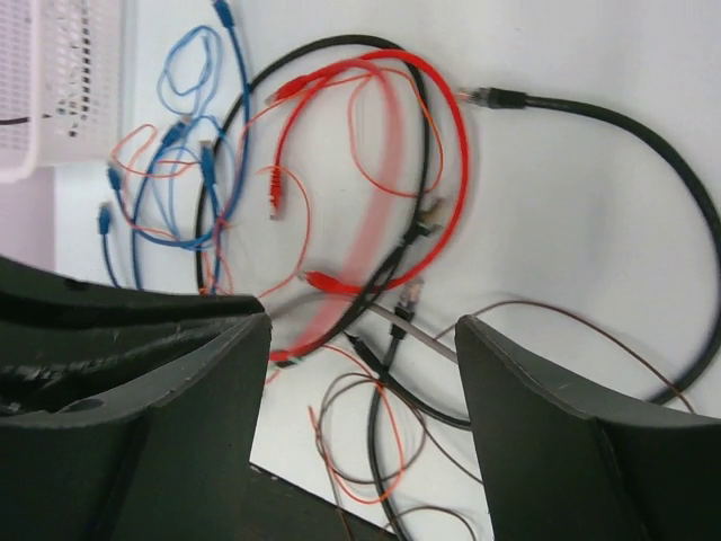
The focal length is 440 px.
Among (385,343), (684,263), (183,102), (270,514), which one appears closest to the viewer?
(684,263)

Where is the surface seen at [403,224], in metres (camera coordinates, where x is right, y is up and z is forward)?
(0.027, 0.034, 0.314)

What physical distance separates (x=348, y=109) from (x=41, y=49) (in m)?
0.339

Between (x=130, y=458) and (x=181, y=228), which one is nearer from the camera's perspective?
(x=130, y=458)

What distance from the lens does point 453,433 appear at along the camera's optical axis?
11.73 inches

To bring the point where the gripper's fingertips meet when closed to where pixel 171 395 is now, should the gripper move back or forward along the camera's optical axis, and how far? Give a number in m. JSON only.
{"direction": "back", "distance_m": 0.069}

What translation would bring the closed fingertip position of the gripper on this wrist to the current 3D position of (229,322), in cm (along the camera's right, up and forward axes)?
(-6.2, -0.6, 5.5)

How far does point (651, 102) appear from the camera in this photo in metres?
0.227

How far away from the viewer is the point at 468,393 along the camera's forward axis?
134mm

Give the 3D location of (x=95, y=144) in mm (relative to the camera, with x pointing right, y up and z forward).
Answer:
(-315, 150, 508)

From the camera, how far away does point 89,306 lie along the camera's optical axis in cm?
17.4

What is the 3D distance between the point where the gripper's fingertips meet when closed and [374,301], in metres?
0.173

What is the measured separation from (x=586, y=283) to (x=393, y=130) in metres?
0.166

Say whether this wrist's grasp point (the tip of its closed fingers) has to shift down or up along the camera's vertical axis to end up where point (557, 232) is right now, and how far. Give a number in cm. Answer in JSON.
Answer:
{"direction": "up", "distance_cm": 4.0}

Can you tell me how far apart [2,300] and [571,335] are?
0.879 ft

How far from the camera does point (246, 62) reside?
1.334ft

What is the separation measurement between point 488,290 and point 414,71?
0.158 metres

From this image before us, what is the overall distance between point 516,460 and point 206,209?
1.363ft

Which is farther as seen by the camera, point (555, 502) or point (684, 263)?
point (684, 263)

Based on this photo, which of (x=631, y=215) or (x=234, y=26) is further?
(x=234, y=26)

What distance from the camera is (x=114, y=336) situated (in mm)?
170

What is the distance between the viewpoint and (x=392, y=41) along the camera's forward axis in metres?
0.315

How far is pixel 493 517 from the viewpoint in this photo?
0.107m

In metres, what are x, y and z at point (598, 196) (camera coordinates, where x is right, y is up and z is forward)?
(0.129, 0.042, 0.243)

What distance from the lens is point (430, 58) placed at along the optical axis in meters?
0.299

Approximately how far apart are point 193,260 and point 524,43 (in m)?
0.362

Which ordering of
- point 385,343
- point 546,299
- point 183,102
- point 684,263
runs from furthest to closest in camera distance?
point 183,102, point 385,343, point 546,299, point 684,263
